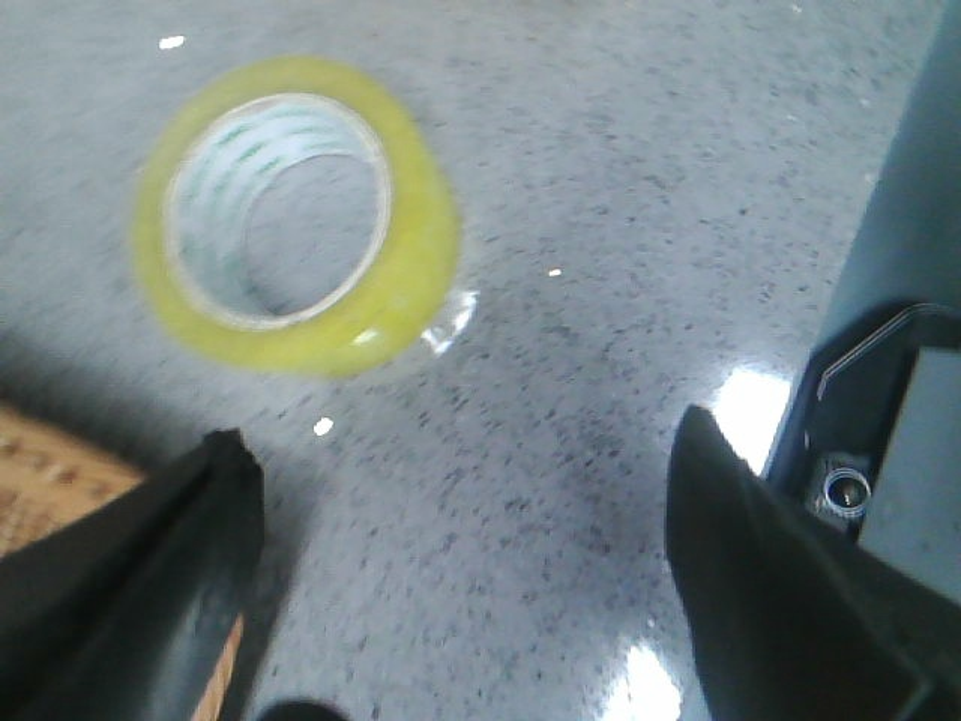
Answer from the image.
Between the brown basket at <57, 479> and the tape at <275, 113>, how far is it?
14.3 cm.
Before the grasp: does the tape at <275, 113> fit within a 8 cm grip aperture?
No.
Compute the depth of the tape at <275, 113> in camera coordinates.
26.8 cm.
